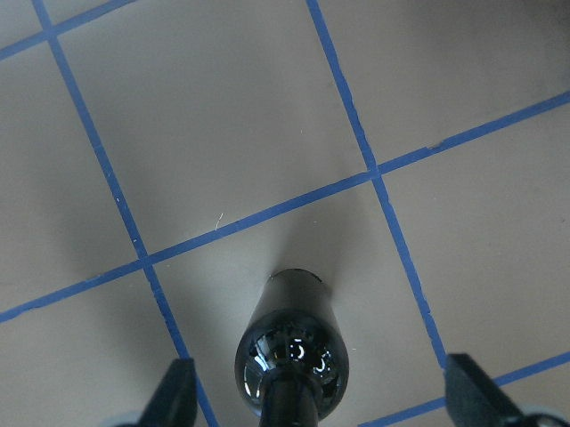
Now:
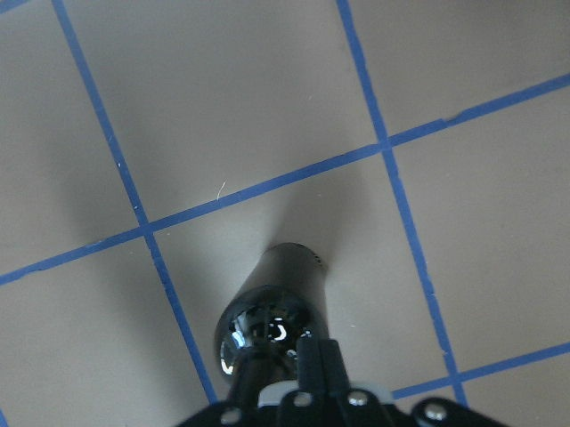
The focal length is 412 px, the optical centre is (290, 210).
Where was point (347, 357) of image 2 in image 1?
[349, 380]
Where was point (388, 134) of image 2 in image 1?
[377, 163]
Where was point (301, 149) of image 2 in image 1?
[296, 179]
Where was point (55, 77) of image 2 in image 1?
[56, 117]
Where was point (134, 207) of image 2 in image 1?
[133, 240]
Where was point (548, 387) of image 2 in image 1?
[543, 399]
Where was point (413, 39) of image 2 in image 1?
[396, 75]
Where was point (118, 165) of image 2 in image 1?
[117, 200]
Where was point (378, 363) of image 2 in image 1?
[380, 385]
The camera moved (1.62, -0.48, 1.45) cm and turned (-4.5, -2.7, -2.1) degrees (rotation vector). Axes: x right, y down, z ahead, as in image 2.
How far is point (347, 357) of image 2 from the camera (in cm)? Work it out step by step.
Match in image 1: (349, 380)
Lens distortion: small
Corrected for the turn = (349, 380) rotated by (4.5, 2.7, 2.1) degrees = (361, 347)
Parallax in x = 361 - 347 = 14 px
Pixels from centre = 361 - 290 = 71 px
Depth = (focal length · move right - pixels from centre · move ahead) / parallax = (412 · 1.62 - 71 · 1.45) / 14 = (667.44 - 102.95) / 14 = 564.49 / 14 = 40.3 cm
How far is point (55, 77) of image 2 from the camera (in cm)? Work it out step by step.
Match in image 1: (56, 117)
Lens distortion: small
Corrected for the turn = (56, 117) rotated by (4.5, 2.7, 2.1) degrees = (80, 77)
Parallax in x = 80 - 55 = 25 px
Pixels from centre = 80 - 290 = -210 px
Depth = (focal length · move right - pixels from centre · move ahead) / parallax = (412 · 1.62 - (-210) · 1.45) / 25 = (667.44 - (-304.5)) / 25 = 971.94 / 25 = 38.9 cm
